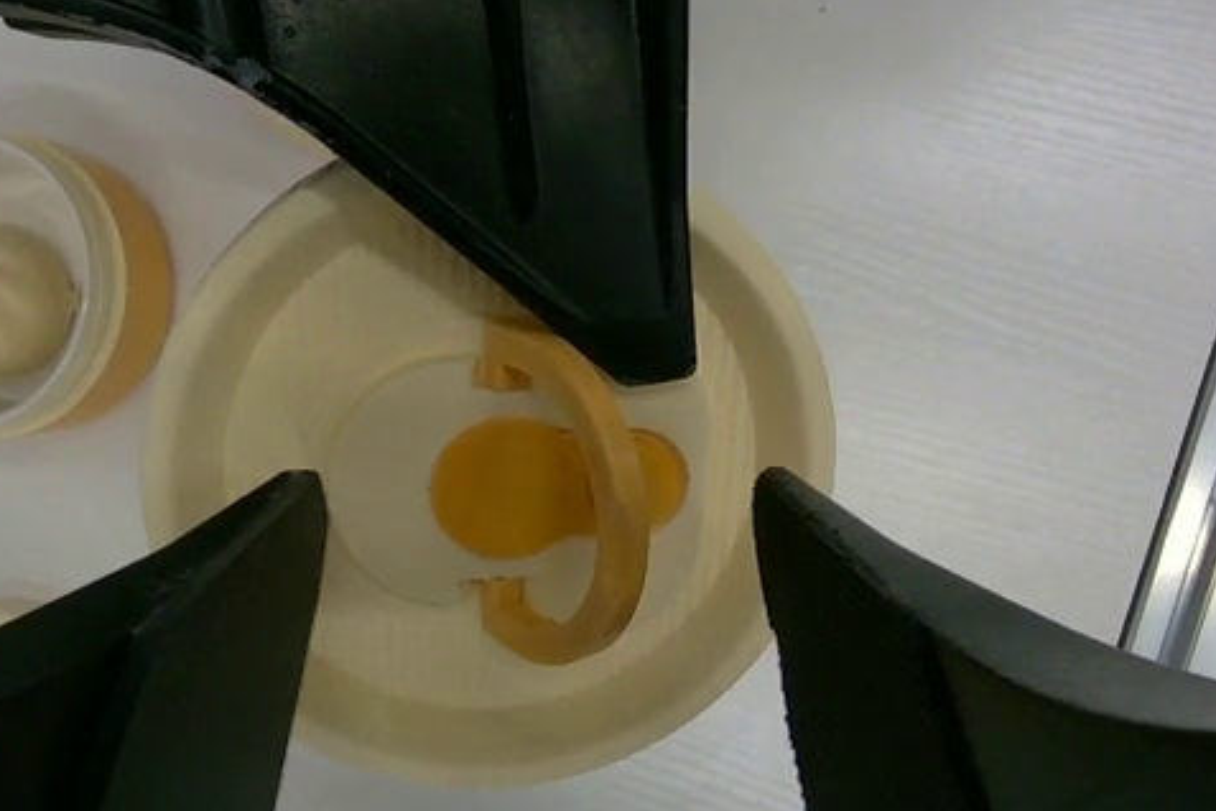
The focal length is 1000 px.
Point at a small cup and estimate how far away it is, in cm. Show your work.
Location: (39, 187)
Endpoints: (5, 138), (5, 437)
Size in the image = 437 - 138 = 299 px
True size: about 10.8 cm
Distance = focal length * true size / size in the image = 1000 * 10.8 / 299 = 36.1 cm
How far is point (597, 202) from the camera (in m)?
0.142
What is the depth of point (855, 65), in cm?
35.4
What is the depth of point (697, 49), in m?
0.365
